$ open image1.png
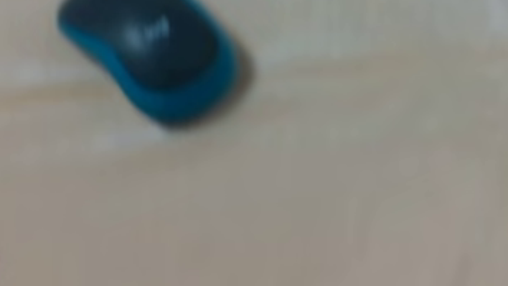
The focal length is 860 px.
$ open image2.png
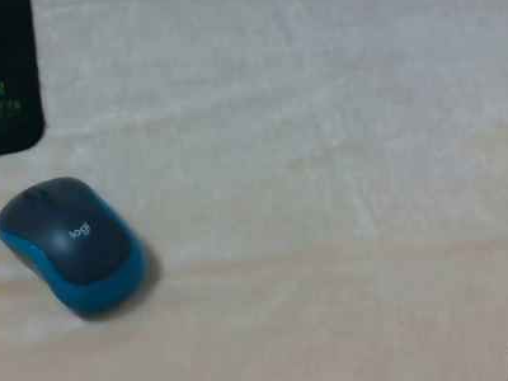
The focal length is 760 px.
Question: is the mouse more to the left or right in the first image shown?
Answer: left

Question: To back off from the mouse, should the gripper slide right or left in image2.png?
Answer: right

